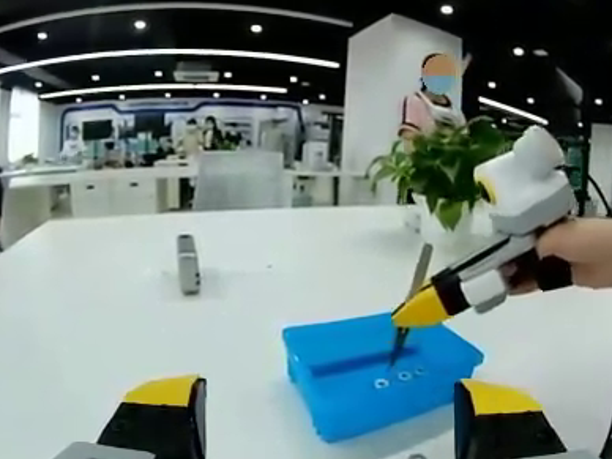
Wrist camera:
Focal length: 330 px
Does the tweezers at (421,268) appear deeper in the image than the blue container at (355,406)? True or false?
True
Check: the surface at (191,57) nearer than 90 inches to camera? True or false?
False
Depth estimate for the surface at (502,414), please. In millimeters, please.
74 millimeters
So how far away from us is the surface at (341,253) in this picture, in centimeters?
73.6 centimeters
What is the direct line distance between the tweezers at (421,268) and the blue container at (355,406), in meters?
0.126 meters
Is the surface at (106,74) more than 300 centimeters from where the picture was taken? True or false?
True
